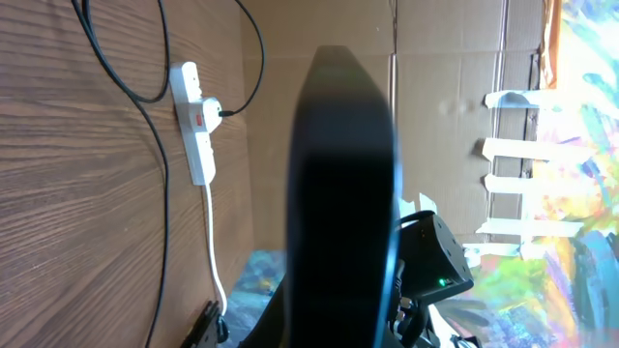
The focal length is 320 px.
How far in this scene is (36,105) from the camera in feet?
0.826

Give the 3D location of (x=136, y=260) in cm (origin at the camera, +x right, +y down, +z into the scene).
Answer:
(-21.2, 10.5, 38.2)

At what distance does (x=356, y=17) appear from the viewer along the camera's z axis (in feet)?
2.948

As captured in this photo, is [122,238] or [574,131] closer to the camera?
[122,238]

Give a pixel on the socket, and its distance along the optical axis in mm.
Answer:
(193, 122), 486 mm

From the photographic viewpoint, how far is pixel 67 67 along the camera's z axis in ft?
0.930

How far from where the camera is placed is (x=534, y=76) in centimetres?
92.2

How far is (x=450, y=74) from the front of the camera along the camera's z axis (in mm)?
926

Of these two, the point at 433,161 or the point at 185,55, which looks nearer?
the point at 185,55

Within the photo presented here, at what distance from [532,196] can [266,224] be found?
85.9 cm

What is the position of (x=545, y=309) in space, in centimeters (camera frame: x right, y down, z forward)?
(82.0, 47.1, 108.1)

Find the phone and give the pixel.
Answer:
(344, 193)

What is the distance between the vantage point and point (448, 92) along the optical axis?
36.85 inches

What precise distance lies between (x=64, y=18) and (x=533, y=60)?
1.099m

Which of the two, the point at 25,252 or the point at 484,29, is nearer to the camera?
the point at 25,252

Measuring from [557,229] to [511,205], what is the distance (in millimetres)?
183

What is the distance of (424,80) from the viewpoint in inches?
36.63

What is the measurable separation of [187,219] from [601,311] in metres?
1.391

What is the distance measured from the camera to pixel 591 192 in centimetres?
99.2
